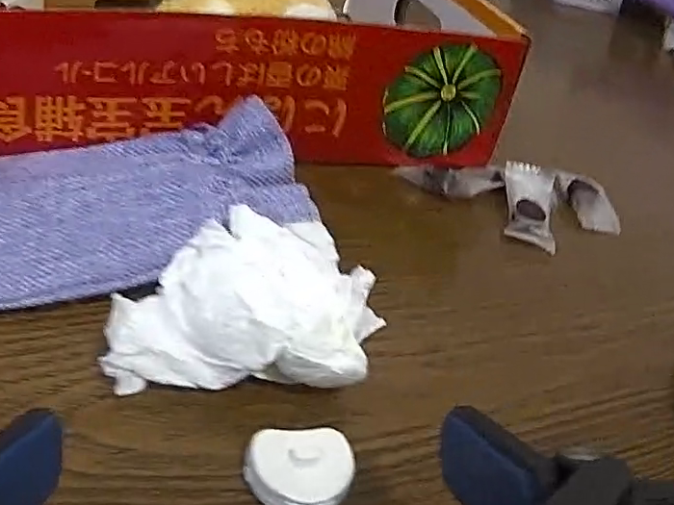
Q: To make the centring error on the purple cloth at (103, 213) worse, should the camera be rotated left or right?
A: Right
Q: When sorting by increasing size, is it an error if the small white heart-shaped case at (298, 473) comes later than the crumpled white tissue?
A: Yes
Q: If a robot planned a grasp for the small white heart-shaped case at (298, 473) assuming it was the size of the crumpled white tissue, would it underestimate or overestimate the object's width?
A: Overestimate
